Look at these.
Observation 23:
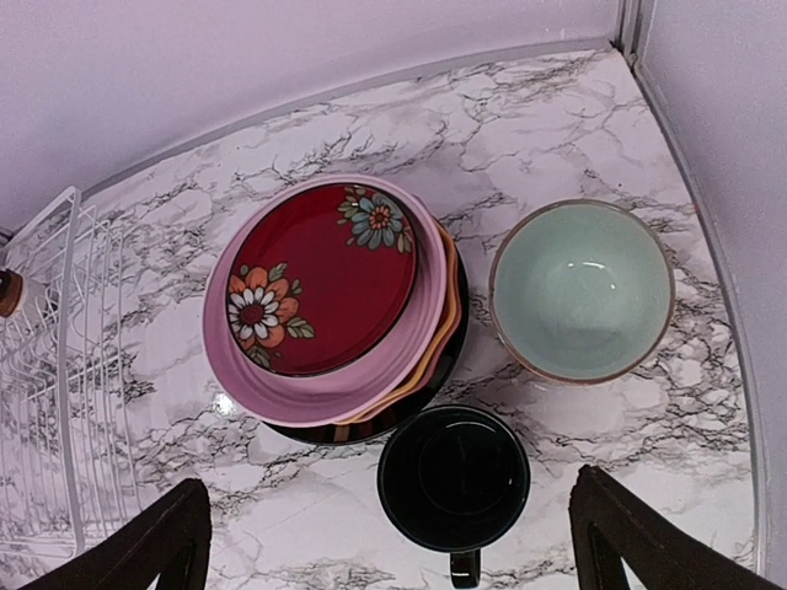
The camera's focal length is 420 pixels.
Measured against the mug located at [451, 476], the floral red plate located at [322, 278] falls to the left in the image.
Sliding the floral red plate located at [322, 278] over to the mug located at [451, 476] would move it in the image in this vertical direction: down.
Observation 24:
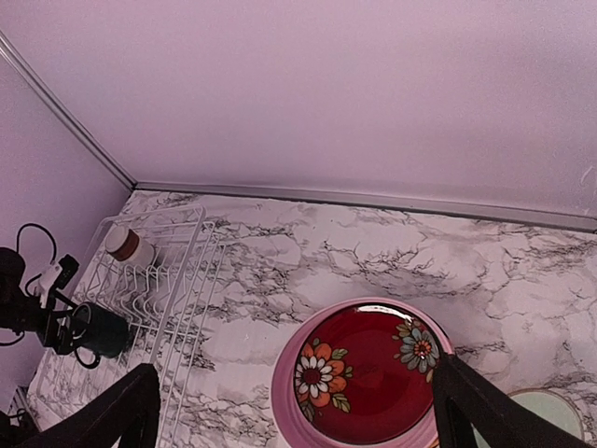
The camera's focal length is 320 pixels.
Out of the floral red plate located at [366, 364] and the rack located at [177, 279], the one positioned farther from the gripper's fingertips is the rack.
